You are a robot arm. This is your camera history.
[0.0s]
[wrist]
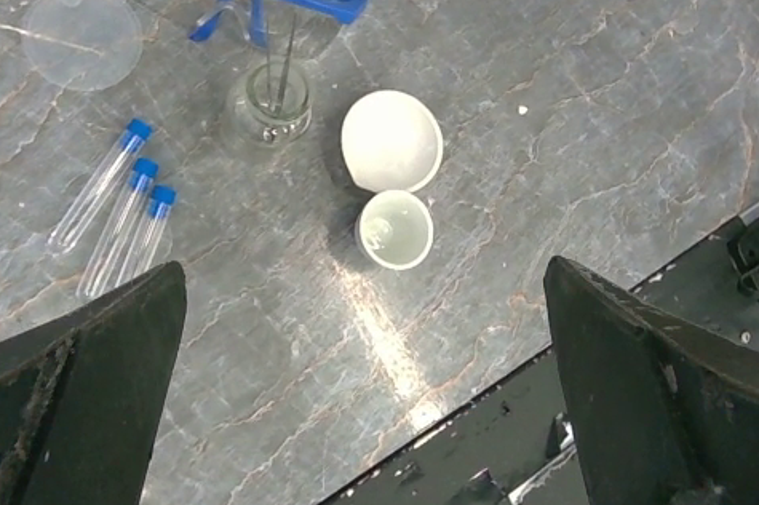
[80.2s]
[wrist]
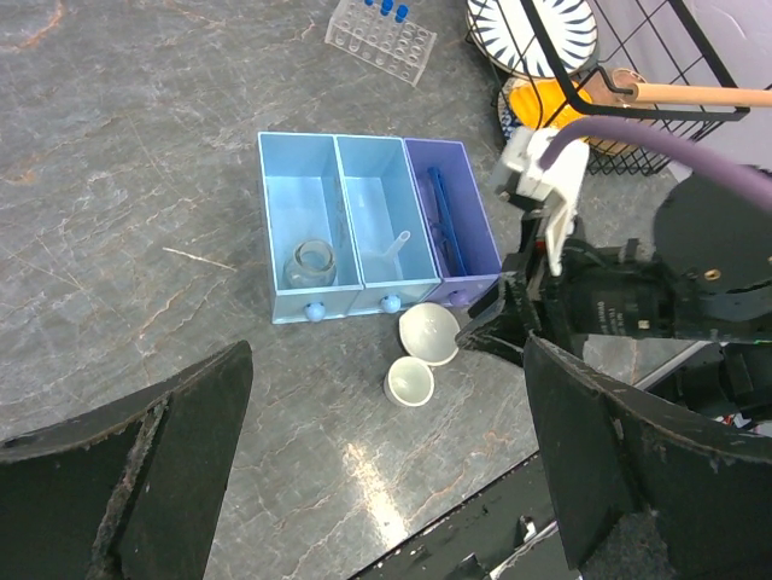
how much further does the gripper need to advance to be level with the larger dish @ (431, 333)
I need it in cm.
Close to 19 centimetres.

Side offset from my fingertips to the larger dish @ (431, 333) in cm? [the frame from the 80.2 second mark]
Best guess: 4 centimetres to the right.

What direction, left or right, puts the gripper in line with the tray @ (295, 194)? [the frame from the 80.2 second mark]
left

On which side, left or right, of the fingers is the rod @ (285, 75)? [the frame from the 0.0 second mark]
Left, judging by the image.

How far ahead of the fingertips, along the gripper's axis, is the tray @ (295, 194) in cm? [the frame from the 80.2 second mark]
Something like 32 centimetres.

